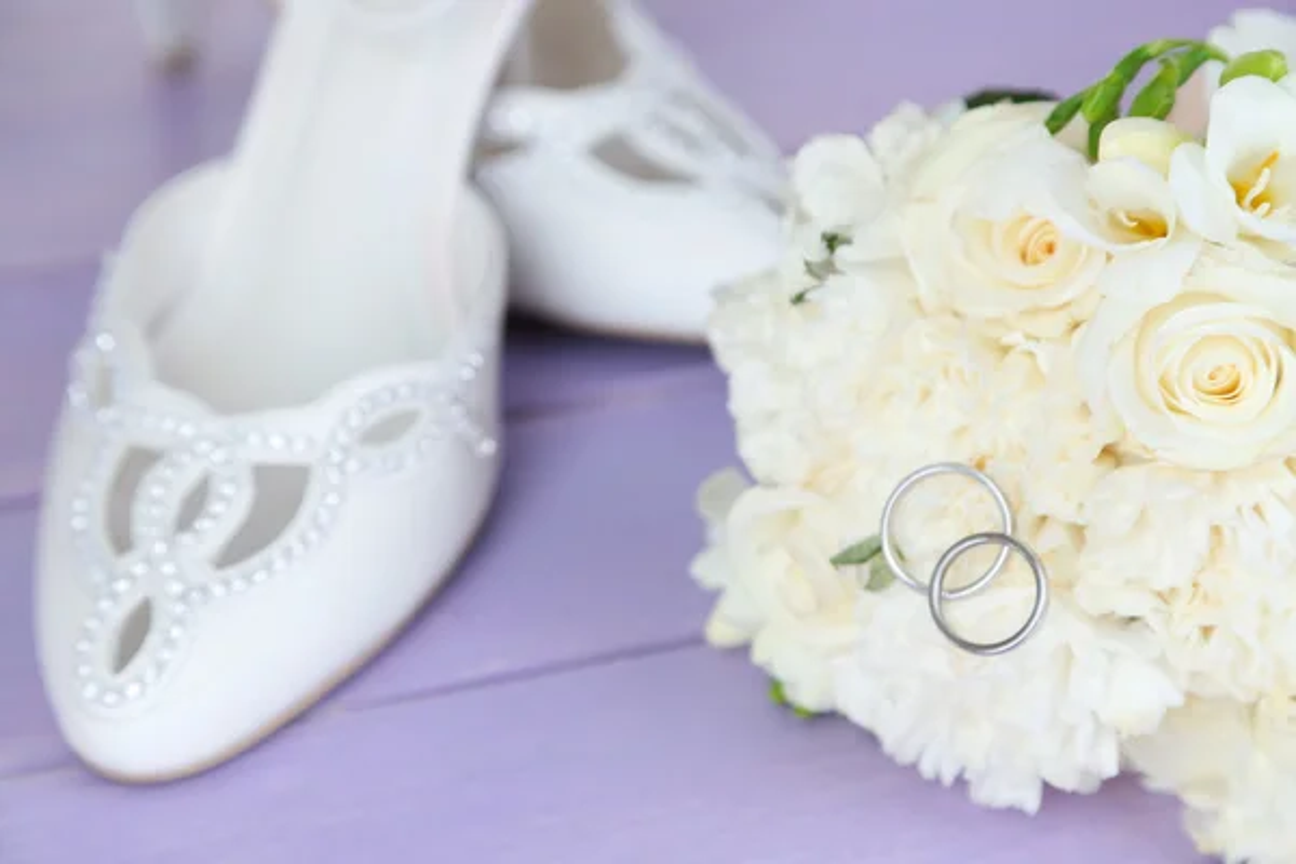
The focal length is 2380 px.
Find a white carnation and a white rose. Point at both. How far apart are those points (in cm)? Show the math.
White carnation: at (1001, 694), depth: about 40.1 cm
White rose: at (1001, 225), depth: about 38.6 cm
Difference in the image plane: about 7.8 cm
Depth difference = 40.1 - 38.6 = 1.5 cm
Distance = sqrt(difference in the image plane^2 + depth difference^2) = sqrt(7.8^2 + 1.5^2) = 7.9 cm
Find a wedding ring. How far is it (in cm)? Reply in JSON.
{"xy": [893, 547], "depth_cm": 40.4}
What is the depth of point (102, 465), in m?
0.460
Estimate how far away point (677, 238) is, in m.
0.569
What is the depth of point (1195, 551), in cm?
37.7
